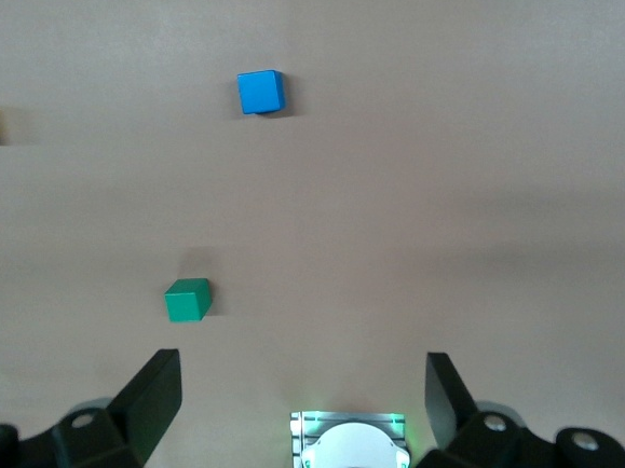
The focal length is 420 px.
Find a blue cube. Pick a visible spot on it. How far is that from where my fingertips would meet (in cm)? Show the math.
Where the fingertips would meet: at (307, 362), depth ≈ 16.4 cm
Blue cube: at (261, 93), depth ≈ 52.7 cm
Forward = object depth − fingertip depth = 52.7 − 16.4 = 36.3 cm
Right of the fingertips ≈ -8.2 cm
Down from the fingertips ≈ -20.9 cm
Straight-line distance = √(forward² + right² + down²) = √(36.3² + (-8.2)² + (-20.9)²) = 42.7 cm
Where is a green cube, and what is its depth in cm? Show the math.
Position in the image: (188, 300)
Edge pixels: (165, 301), (212, 299)
Apparent span = √((212 − 165)² + (301 − 299)²) = 47 px
Real span ≈ 6.9 cm
Distance = focal length × real span ÷ apparent span = 420 × 6.9 ÷ 47 = 61.7 cm
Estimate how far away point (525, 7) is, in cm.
52.9
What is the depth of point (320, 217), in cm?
61.7
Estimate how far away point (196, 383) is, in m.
0.706
